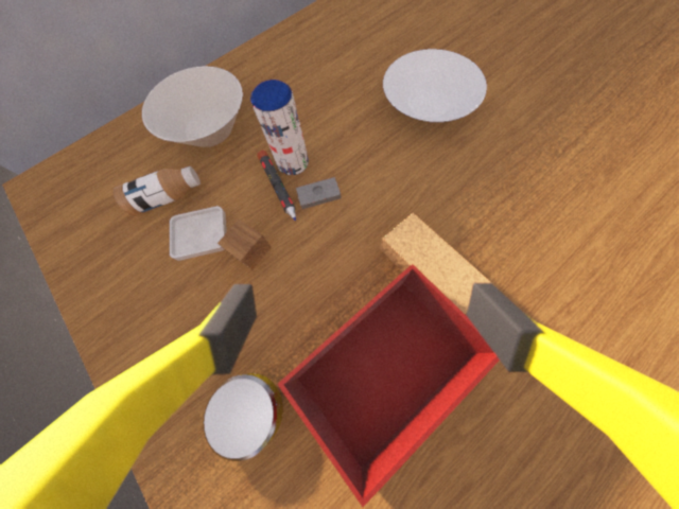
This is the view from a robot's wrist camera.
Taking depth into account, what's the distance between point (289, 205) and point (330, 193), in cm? 6.7
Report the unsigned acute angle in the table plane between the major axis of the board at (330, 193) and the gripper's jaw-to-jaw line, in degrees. 16
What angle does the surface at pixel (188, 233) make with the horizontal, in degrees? 0
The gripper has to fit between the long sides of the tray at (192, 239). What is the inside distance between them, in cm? 6.7
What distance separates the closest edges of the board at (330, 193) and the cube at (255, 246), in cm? 7.7
